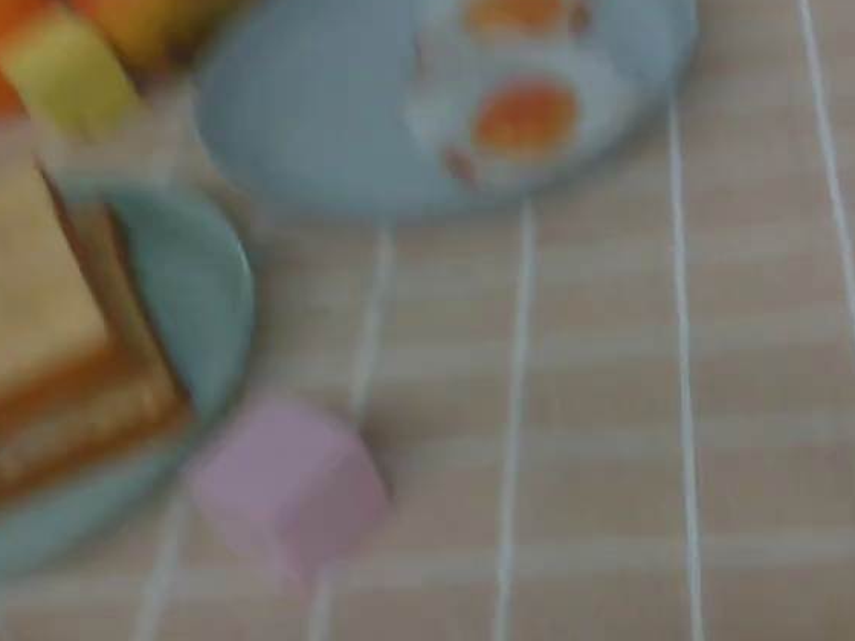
the egg at 509,119 how wide
around 76 millimeters
